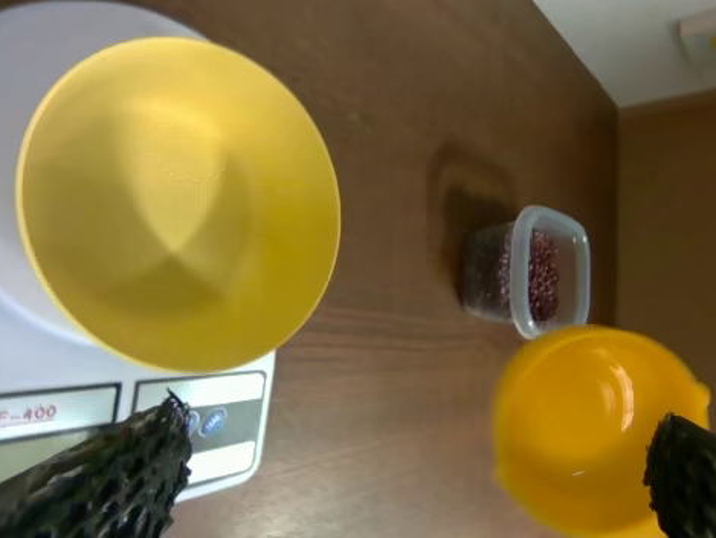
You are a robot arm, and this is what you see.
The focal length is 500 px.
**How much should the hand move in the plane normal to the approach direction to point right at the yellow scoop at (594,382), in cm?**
Aligning the claw with the yellow scoop at (594,382) in the gripper's own frame takes 6 centimeters to the right and 4 centimeters down.

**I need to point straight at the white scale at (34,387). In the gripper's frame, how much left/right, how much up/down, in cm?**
The in-plane displacement from the gripper axis to the white scale at (34,387) amounts to 15 centimeters to the left and 5 centimeters down.

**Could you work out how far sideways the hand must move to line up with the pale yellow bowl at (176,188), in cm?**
Roughly 11 centimeters to the left for the pale yellow bowl at (176,188).

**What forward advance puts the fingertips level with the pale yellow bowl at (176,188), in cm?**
13 centimeters from the fingertips.

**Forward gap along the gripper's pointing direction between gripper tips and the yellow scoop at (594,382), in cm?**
The yellow scoop at (594,382) is 6 centimeters ahead.

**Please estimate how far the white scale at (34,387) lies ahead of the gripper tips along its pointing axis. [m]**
0.08 meters along the approach axis.

